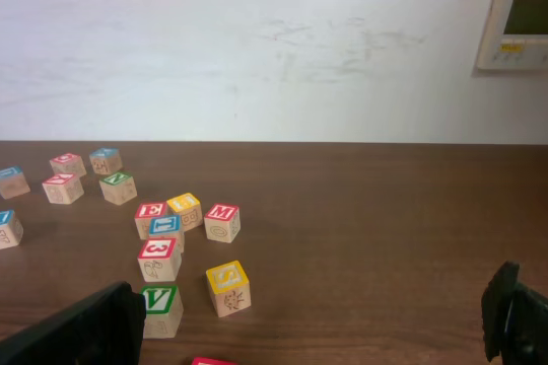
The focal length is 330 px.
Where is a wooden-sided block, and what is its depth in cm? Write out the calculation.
Location: (9, 180)
Opposite edges: (5, 168), (14, 196)
Apparent size = sqrt((14 - 5)^2 + (196 - 168)^2) = 29 px
Physical size: about 3.9 cm
Distance = focal length * physical size / apparent size = 330 * 3.9 / 29 = 44.4 cm
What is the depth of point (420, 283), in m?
0.326
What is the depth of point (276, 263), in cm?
34.7
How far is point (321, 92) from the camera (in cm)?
58.3
